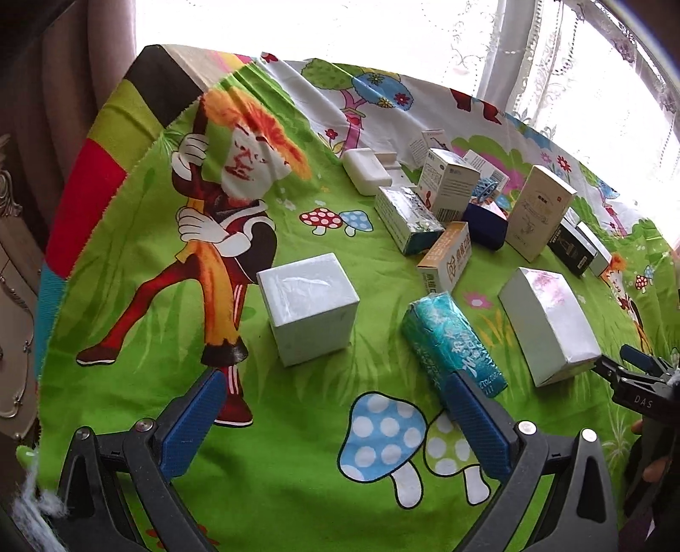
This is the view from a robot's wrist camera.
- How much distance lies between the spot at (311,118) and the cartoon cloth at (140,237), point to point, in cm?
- 25.4 centimetres
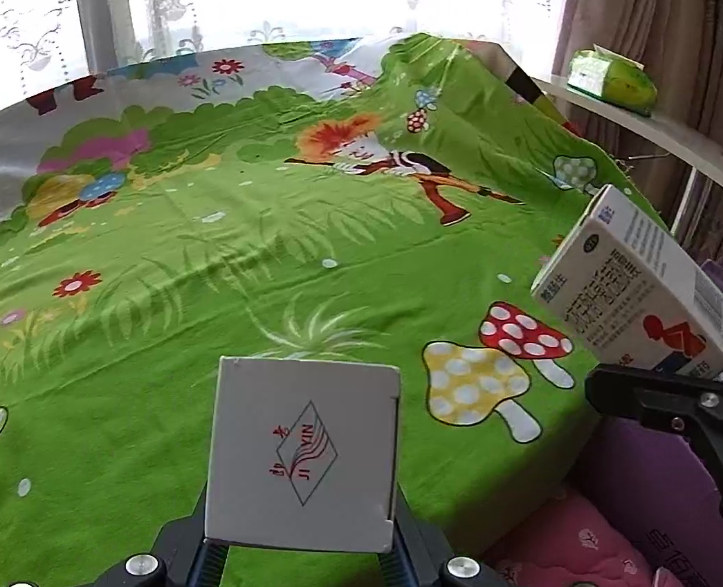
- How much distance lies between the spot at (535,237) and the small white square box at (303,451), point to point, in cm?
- 32.3 centimetres
